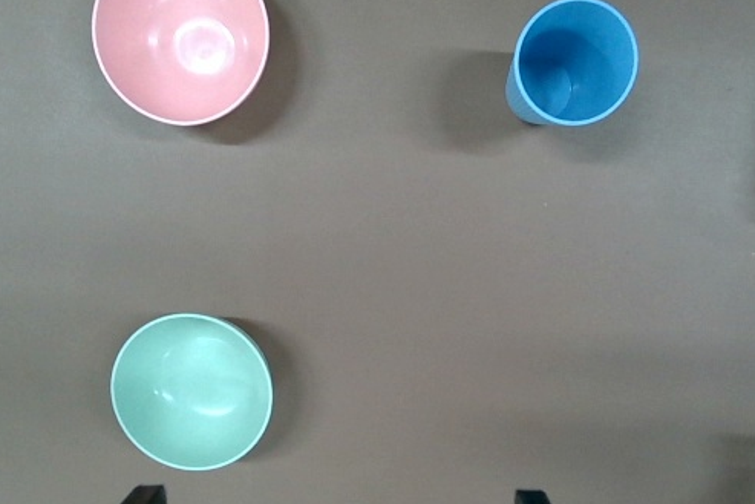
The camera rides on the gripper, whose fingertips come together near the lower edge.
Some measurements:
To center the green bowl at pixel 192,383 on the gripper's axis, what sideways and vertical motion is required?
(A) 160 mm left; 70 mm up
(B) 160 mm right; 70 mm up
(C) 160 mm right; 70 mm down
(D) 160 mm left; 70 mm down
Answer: (D)
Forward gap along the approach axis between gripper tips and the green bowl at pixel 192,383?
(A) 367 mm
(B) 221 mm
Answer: (A)
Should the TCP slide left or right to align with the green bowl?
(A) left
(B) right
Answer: (A)
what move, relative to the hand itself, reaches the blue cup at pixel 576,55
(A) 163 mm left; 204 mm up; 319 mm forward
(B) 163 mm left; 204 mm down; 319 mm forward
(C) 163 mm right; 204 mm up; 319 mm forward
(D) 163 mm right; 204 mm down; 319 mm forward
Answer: (C)
